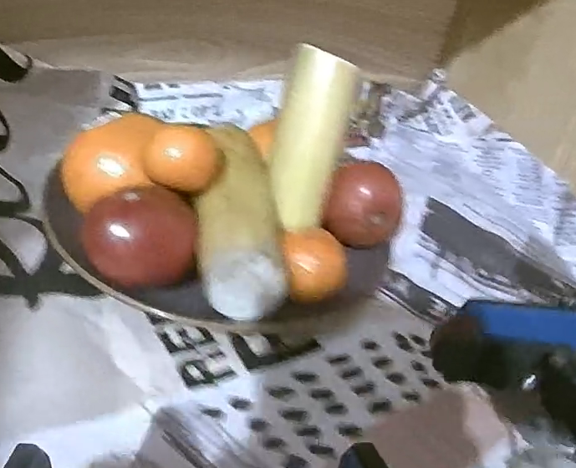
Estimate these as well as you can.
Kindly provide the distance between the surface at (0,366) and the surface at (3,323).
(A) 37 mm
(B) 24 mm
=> B
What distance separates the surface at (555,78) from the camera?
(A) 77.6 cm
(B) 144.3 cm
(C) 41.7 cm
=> C
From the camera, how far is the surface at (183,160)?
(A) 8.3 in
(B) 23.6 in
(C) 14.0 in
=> A
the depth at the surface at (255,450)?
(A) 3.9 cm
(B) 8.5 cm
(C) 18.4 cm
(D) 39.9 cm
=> C
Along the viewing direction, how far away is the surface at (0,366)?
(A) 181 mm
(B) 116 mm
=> A
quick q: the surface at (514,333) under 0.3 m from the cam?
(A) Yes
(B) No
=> A
